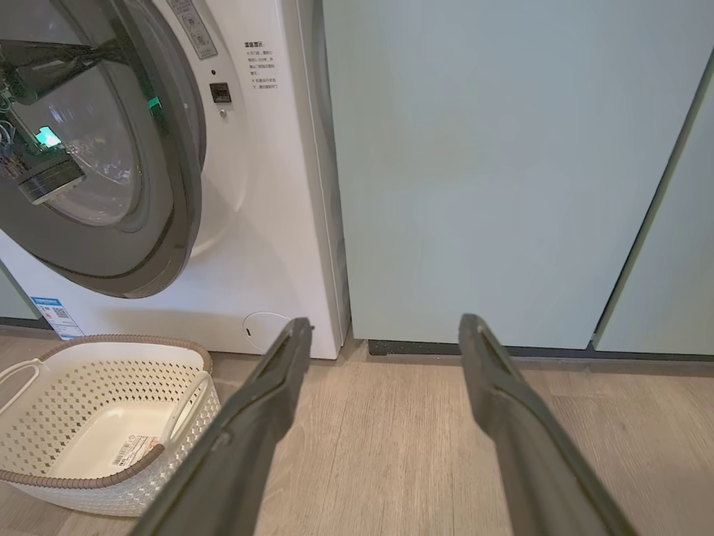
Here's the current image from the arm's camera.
Q1. How much further from the lens than pixel (478, 512) is pixel (226, 283)?
A1. 13.3 cm.

Q2. Which of these two is further from the camera: pixel (222, 33), the washing machine seen at (263, 246)?
A2. The washing machine seen at (263, 246).

Q3. How far is the basket seen at (84, 357) from where the picture was taken?
A3. 61.2 cm.

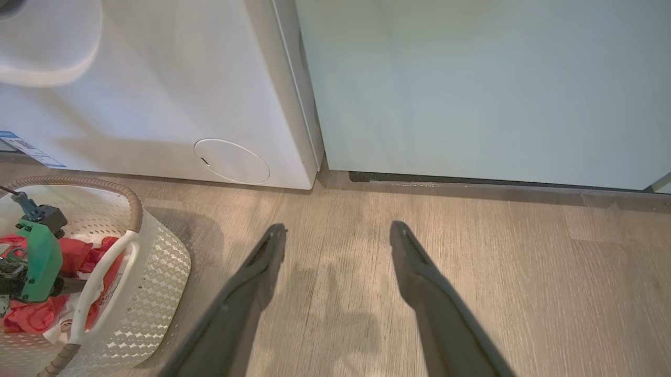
Q4. How much further from the lens than the pale cabinet seen at (471, 89) is pixel (331, 159)?
A4. 11.8 cm.

Q5. Which of these two is further from the camera: the washing machine seen at (158, 79), pixel (249, 222)?
A5. Pixel (249, 222).

Q6. How far is pixel (230, 192) from where the picture was taken?
A6. 46.6 cm.

